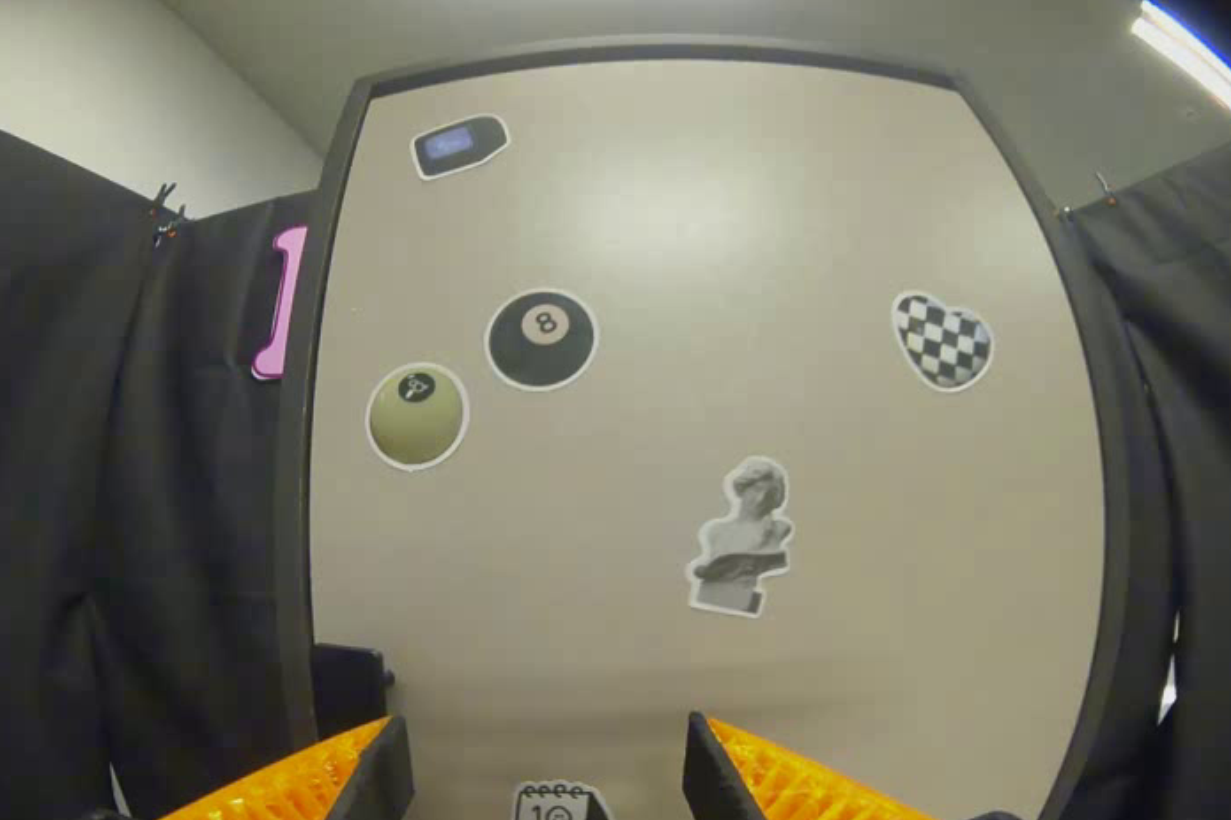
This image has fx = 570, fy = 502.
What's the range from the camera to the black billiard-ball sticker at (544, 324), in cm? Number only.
22.3
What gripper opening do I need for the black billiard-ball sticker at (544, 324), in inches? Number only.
1.8
